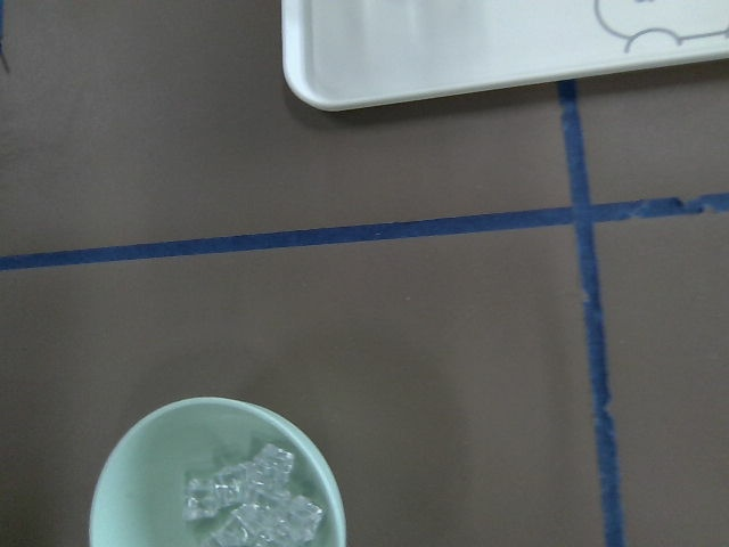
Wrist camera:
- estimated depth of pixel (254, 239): 0.329 metres
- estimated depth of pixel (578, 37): 0.295 metres
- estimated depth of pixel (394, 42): 0.319 metres
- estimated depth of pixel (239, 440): 0.308 metres
